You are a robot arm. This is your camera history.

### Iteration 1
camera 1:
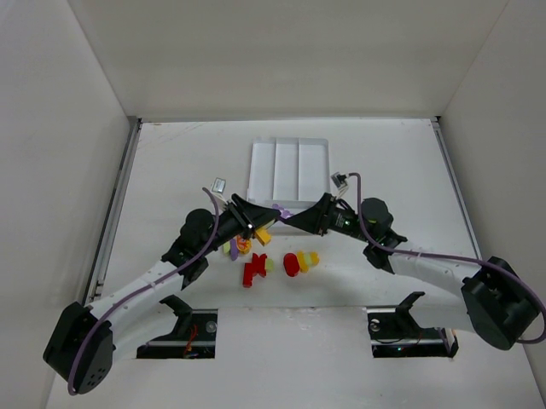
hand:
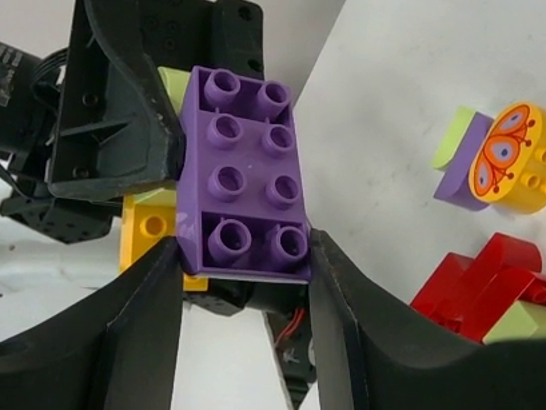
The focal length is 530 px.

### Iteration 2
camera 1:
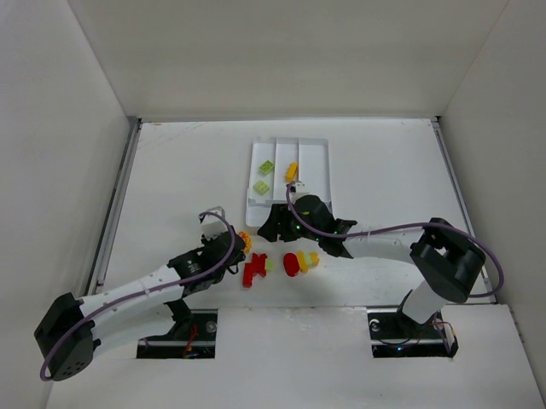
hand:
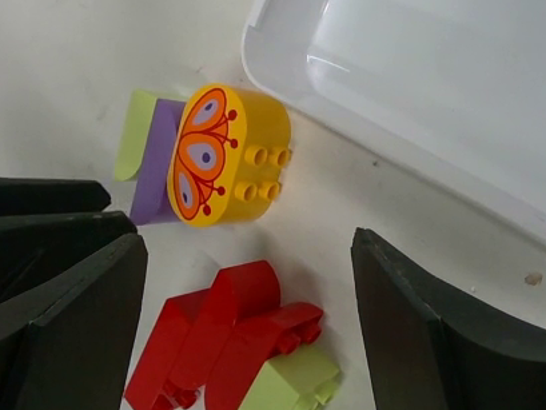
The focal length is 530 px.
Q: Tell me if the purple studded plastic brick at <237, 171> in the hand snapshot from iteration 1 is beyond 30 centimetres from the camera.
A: no
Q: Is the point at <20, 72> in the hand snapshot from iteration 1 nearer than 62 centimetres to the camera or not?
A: yes
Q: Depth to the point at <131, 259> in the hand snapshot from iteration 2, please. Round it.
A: Estimated at 13 centimetres.
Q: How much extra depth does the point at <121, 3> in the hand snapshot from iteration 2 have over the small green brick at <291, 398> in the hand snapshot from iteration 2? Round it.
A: 10 centimetres behind.
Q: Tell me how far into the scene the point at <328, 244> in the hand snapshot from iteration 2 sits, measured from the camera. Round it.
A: 23 centimetres from the camera.
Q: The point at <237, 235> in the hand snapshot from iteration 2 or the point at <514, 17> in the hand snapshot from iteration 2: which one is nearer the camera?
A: Should be the point at <514, 17> in the hand snapshot from iteration 2.
